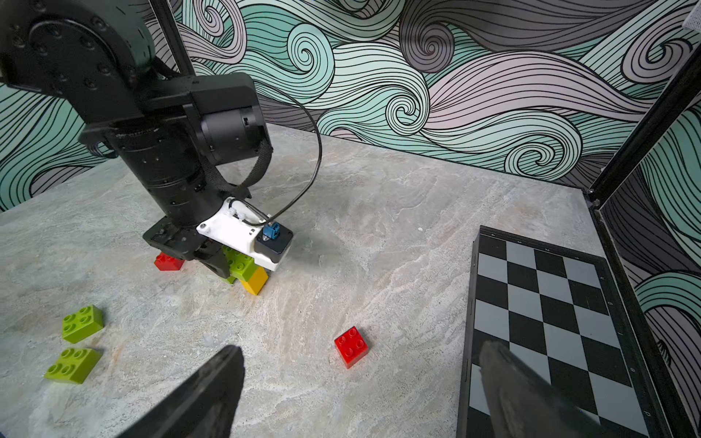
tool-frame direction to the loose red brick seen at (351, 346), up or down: Down.
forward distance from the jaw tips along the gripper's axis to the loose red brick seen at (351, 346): 143 millimetres.
